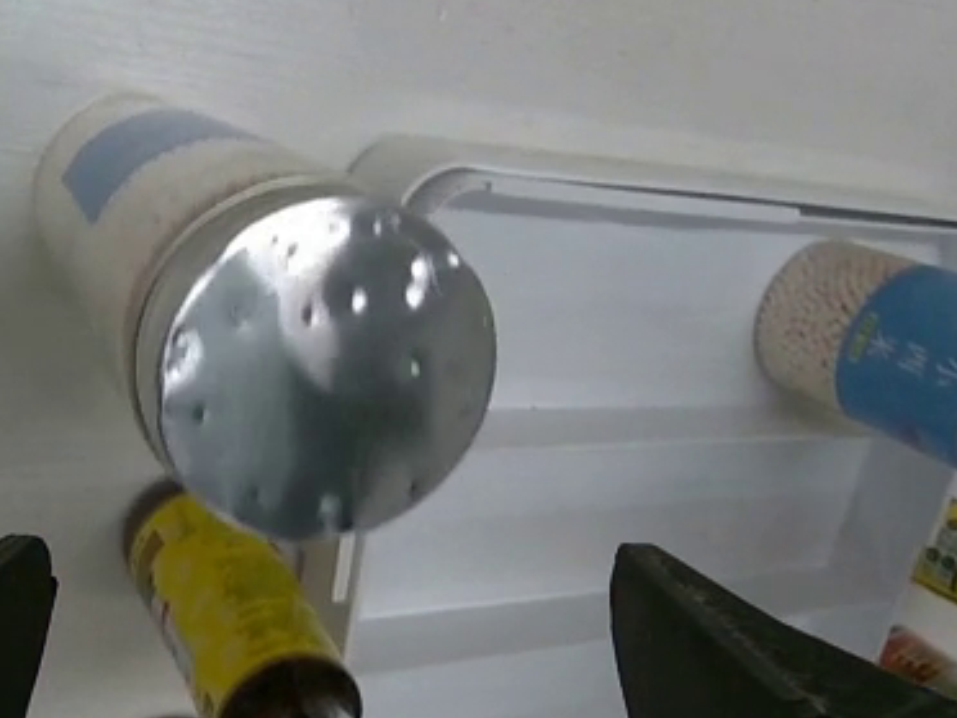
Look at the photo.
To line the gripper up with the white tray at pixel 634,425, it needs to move 10.6cm right.
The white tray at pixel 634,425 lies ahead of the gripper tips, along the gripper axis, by 16.4cm.
